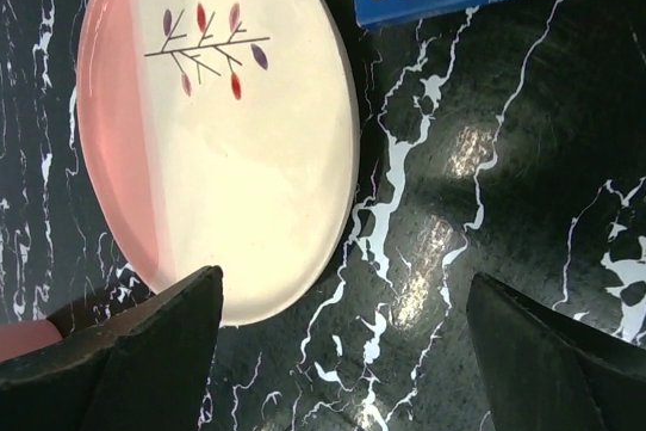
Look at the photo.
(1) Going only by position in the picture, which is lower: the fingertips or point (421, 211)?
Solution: the fingertips
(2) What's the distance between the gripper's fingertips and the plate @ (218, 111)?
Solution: 13.1 cm
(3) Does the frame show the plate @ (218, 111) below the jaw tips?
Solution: no
